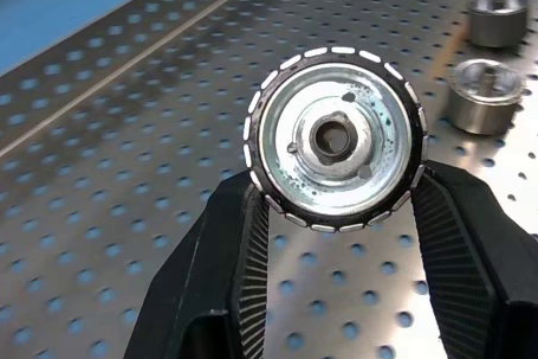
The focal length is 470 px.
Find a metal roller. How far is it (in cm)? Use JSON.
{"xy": [485, 87], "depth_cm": 24.8}
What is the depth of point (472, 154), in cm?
24.1
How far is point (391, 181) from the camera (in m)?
0.090
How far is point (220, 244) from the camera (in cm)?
7.2
